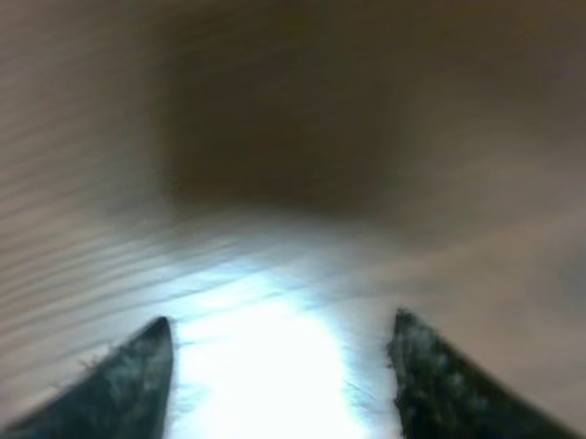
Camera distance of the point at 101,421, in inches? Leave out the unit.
2.3
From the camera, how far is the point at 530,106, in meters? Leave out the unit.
0.136
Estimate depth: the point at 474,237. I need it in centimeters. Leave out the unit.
14.2
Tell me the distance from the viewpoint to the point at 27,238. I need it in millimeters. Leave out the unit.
130
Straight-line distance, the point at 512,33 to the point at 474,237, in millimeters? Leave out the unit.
68
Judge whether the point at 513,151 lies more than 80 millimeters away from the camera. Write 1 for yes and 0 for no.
1
